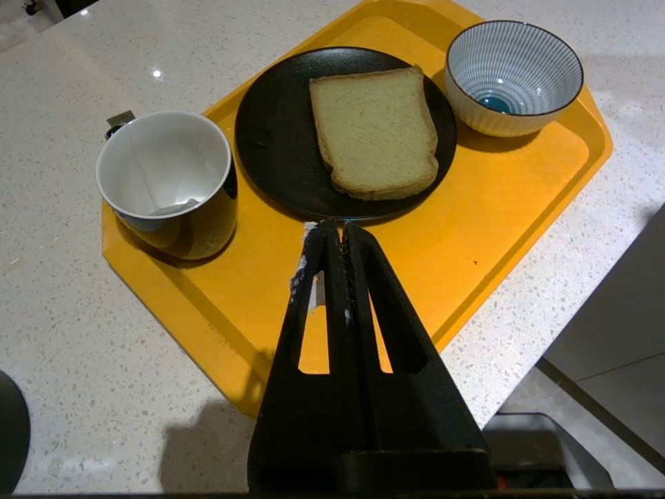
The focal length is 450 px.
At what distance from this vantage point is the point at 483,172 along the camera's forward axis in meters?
0.423

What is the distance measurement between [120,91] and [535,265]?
0.430 meters

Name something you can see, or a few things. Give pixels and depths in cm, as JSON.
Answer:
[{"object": "pale green bread", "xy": [375, 132], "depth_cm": 40.9}, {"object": "black mug", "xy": [167, 177], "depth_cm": 35.0}]

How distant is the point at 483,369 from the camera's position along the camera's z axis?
34.4 centimetres

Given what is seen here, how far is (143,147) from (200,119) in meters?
0.051

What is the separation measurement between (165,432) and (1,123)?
0.354 m

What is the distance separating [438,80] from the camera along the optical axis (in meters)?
0.471

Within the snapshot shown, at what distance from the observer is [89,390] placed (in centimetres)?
31.8

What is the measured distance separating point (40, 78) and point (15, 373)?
1.026 ft

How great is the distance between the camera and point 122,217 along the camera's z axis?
284mm

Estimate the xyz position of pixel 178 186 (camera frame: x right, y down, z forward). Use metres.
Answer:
(-0.126, -0.051, 0.359)

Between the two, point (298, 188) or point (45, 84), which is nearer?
point (298, 188)

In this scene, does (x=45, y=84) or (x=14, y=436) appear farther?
(x=45, y=84)

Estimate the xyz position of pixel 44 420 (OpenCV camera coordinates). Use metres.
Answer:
(-0.210, 0.125, 0.307)

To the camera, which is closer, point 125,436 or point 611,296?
point 125,436

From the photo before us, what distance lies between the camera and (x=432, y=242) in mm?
386

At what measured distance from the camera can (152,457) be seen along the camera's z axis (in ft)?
0.985

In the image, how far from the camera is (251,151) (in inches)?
15.80
